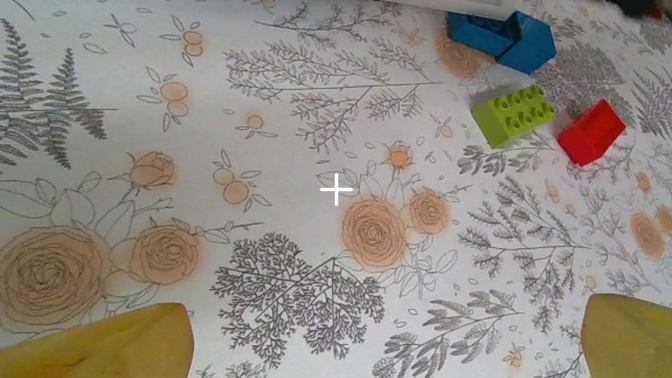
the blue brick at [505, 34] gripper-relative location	9.9 cm right, then 0.0 cm up, then 29.8 cm forward
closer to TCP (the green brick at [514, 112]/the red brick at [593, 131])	the green brick
